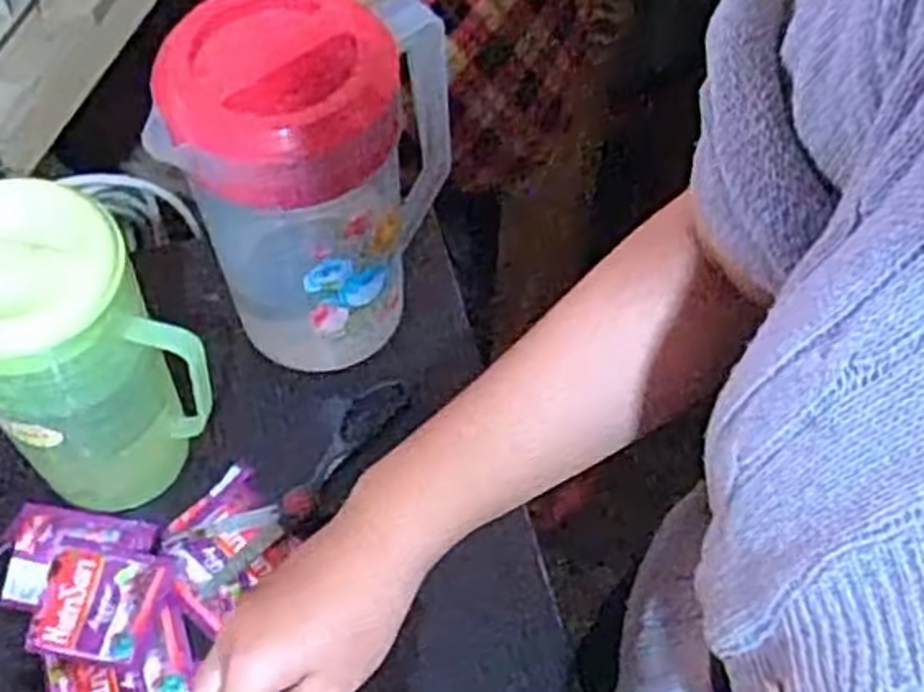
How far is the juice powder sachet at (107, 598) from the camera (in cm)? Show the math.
Opposite edges: (28, 649), (165, 563)
Actual size: about 9.9 cm
Size in the image = sqrt((165 - 28)^2 + (649 - 563)^2) = 162 px
Focal length: about 1020 px
Distance from the camera = focal length * actual size / size in the image = 1020 * 9.9 / 162 = 62.3 cm
